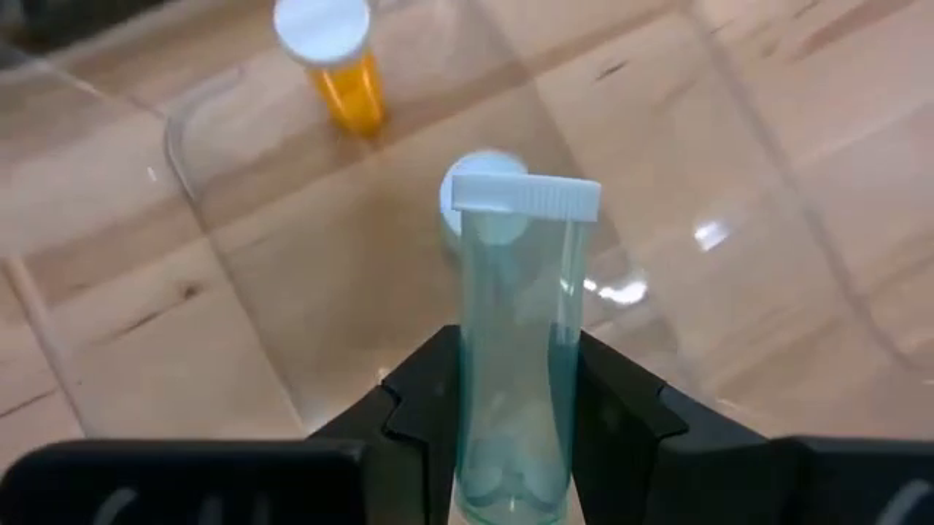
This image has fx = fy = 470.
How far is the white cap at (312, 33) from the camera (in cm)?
12.1
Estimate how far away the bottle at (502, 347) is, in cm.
8.8
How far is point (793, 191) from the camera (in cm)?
20.9
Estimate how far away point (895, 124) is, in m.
0.214
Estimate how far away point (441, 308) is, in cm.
19.4
